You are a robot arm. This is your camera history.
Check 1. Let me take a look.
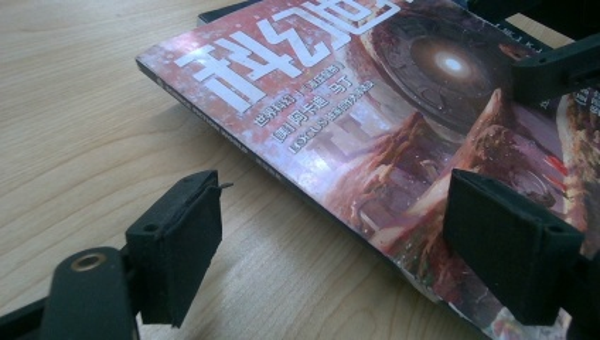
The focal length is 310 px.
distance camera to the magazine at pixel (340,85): 13.9 cm
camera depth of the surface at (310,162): 11.2 cm
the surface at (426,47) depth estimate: 17.2 cm
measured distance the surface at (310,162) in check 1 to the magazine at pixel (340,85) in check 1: 4.7 cm
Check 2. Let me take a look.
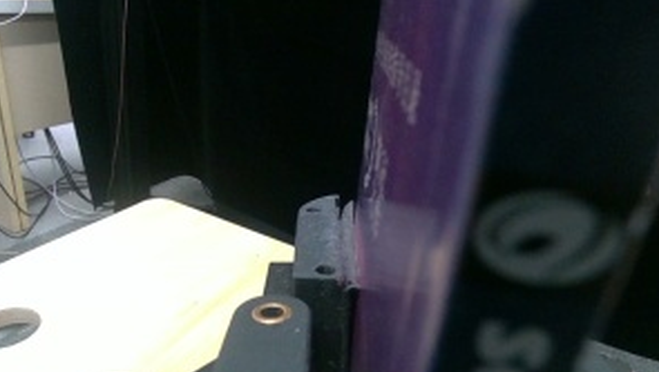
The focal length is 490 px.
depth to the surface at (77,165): 183.7 cm
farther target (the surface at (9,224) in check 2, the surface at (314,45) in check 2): The surface at (9,224) in check 2
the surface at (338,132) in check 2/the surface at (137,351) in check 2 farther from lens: The surface at (338,132) in check 2
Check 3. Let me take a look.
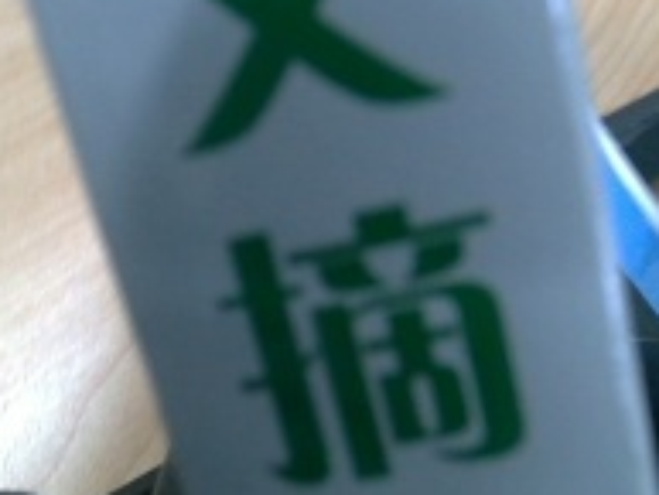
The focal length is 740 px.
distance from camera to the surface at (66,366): 15.2 cm
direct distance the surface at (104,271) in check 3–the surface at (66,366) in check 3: 2.2 cm
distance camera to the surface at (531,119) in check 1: 15.0 cm
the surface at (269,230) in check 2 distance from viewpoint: 160.6 cm
